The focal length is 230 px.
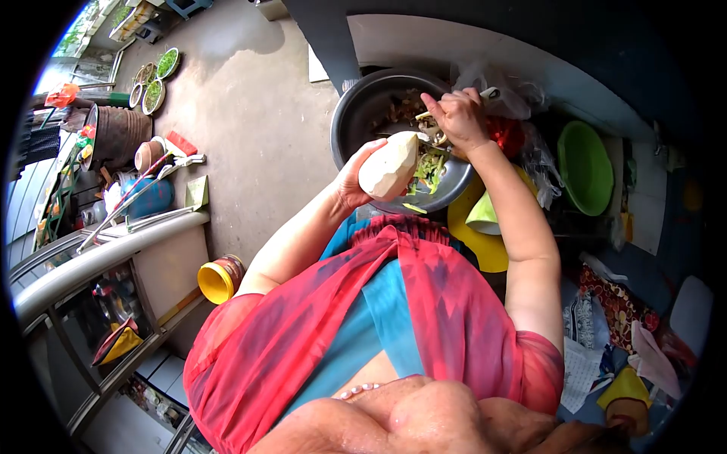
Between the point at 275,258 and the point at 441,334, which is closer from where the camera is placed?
the point at 441,334

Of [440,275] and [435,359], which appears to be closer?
[435,359]

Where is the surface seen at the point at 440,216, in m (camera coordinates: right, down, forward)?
(0.222, -0.047, 0.669)

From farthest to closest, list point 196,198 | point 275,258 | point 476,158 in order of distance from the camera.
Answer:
point 196,198 > point 275,258 > point 476,158

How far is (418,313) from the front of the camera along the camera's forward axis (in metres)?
0.221

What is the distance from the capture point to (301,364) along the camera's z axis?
0.172 meters

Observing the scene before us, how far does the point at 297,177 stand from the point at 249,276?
124.1cm

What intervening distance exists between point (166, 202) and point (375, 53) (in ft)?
6.773

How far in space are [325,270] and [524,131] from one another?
0.724 m

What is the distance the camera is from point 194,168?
1490 millimetres

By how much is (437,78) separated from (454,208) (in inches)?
14.92

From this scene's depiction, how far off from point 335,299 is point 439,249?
0.147m

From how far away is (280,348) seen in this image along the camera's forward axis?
180 mm

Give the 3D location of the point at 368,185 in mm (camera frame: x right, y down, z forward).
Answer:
(5, -68, 337)

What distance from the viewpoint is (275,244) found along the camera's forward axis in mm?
361

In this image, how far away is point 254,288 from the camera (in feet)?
1.071

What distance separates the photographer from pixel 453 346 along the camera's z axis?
19.1cm

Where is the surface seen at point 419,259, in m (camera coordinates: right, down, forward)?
(0.066, 0.033, 0.276)

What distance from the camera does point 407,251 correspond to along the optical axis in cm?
29.3

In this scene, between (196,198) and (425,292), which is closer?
(425,292)

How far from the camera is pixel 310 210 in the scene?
37.1 cm

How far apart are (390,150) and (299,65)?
1478mm

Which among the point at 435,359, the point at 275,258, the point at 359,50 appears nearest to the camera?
the point at 435,359
